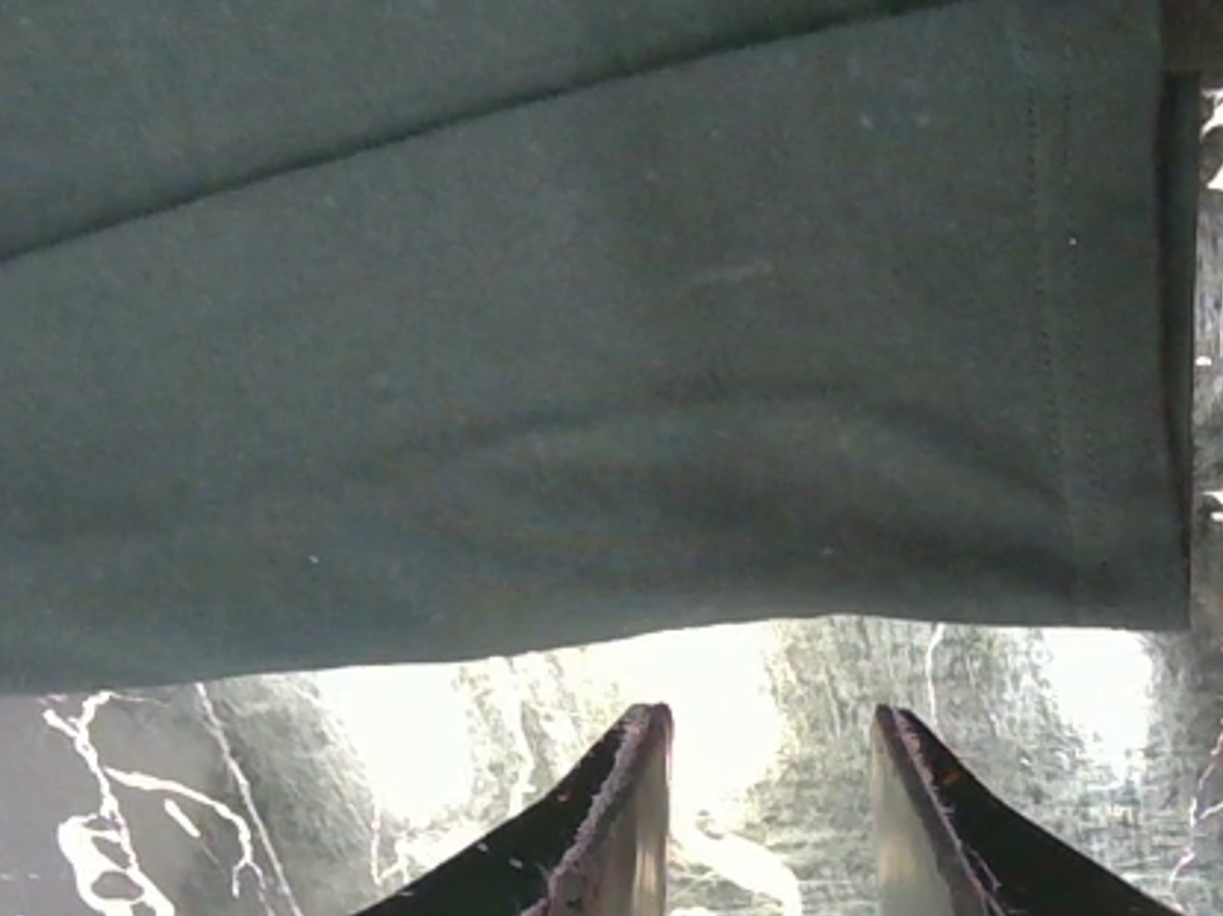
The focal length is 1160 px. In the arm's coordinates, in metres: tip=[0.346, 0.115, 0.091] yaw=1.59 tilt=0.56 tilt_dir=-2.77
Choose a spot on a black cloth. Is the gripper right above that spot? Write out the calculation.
Black cloth: pixel (366, 260)
Spot straight below the gripper: (860, 543)
Gap right in the image ≈ -0.096 m
Gap up in the image ≈ 0.052 m
Image right, in the arm's axes = (cos(yaw), sin(yaw)) = (cos(1.59), sin(1.59)) = (-0.019, 1.000)
Image up, in the arm's axes = (-sin(yaw), cos(yaw)) = (-1.000, -0.019)
Move = gap right × image right + gap up × image up = -0.096 × (-0.019, 1.000) + 0.052 × (-1.000, -0.019) = (-0.050, -0.097) m
Goal = tip + move = (0.346, 0.115) + (-0.050, -0.097) = (0.296, 0.018) m
Length of the move = √((-0.050)² + (-0.097)²) = 0.109 m
Lined up (within 0.02 m)? 0.109 ≥ 0.02, so no
